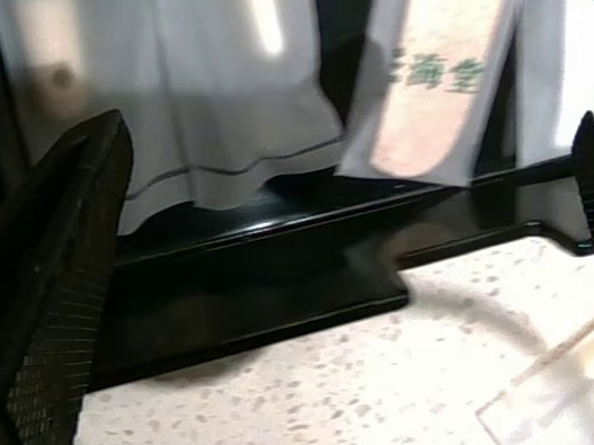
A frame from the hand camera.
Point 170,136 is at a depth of 17 centimeters.
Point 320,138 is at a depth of 18 centimeters.
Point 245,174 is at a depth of 18 centimeters.
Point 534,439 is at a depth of 27 centimeters.
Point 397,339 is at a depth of 24 centimeters.
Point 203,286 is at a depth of 18 centimeters.
